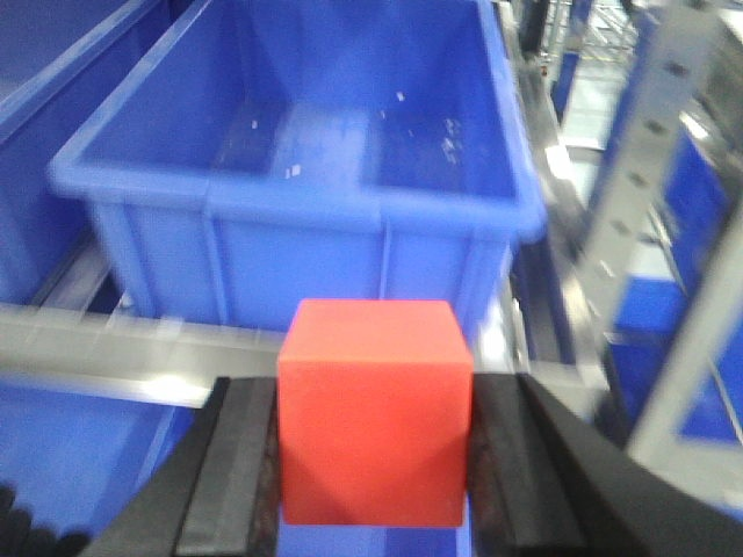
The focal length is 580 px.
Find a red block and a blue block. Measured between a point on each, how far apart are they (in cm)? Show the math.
Red block: at (375, 374), depth ~ 9.9 cm
Blue block: at (297, 150), depth ~ 76.0 cm
Difference in the image plane ~ 19.3 cm
Depth difference = 76.0 - 9.9 = 66.1 cm
Straight-line distance = sqrt(difference in the image plane**2 + depth difference**2) = sqrt(19.3**2 + 66.1**2) = 68.9 cm
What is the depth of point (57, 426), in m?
0.785
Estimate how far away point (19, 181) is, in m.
0.507
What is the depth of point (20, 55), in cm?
79.7
